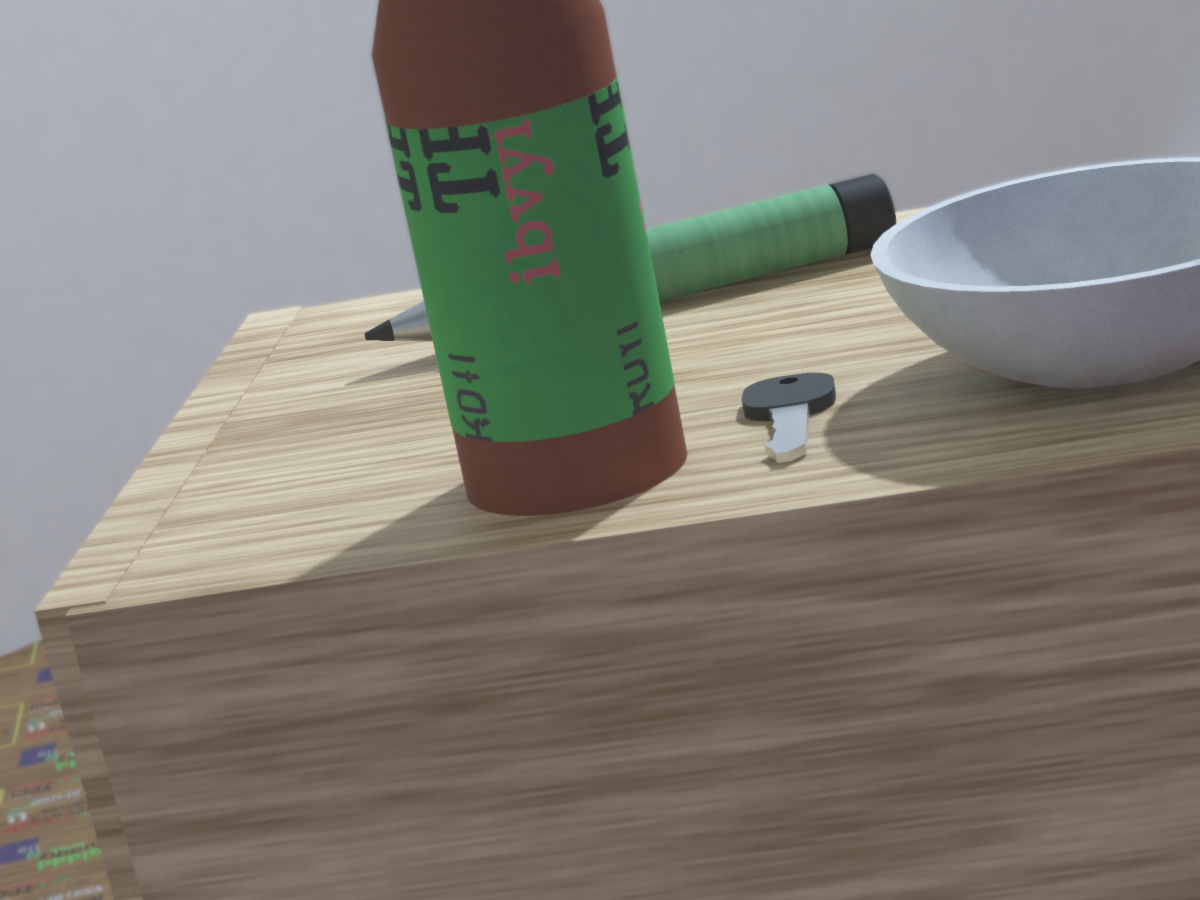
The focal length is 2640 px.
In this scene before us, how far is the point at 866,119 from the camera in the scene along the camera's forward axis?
4808 mm

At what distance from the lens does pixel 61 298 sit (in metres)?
3.92

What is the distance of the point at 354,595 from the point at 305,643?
0.01m

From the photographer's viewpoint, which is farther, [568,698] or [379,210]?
[379,210]

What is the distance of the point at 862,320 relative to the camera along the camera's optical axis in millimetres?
575

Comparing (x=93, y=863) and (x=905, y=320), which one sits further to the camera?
(x=93, y=863)

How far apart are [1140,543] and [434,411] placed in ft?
0.55

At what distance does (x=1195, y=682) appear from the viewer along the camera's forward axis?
1.568ft

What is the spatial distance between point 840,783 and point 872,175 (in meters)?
0.19

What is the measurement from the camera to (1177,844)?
0.49 metres

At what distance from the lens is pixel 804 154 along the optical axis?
186.37 inches

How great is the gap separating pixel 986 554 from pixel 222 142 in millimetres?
3661

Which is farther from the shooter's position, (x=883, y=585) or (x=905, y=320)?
(x=905, y=320)

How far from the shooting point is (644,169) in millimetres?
4527

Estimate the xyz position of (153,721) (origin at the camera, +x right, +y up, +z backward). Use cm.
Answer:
(-8.4, -5.1, -49.8)

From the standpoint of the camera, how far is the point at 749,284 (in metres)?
0.62

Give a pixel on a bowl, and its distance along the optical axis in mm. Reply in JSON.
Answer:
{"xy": [1058, 248], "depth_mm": 549}

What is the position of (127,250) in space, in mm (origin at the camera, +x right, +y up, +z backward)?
(-712, 301, -3976)
